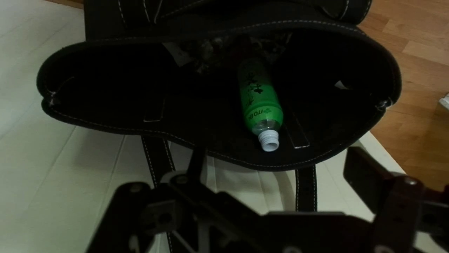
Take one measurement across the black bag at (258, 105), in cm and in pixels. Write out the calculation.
Actual size ≈ 40.6 cm
Endpoints: (42, 105), (390, 105)
Size in pixels = 390 - 42 = 348 px
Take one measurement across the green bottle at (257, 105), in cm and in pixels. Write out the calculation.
Actual size ≈ 6.2 cm
Endpoints: (243, 111), (277, 98)
Size in pixels = sqrt((277 - 243)^2 + (111 - 98)^2) = 36 px
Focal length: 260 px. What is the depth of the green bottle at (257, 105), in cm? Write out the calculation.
Distance = focal length * actual size / size in pixels = 260 * 6.2 / 36 = 44.8 cm
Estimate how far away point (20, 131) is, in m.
0.411
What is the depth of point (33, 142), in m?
0.402
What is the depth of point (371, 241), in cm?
7.3
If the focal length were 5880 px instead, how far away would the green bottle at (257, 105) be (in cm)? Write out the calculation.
Distance = focal length * actual size / size in pixels = 5880 * 6.2 / 36 = 1012.7 cm
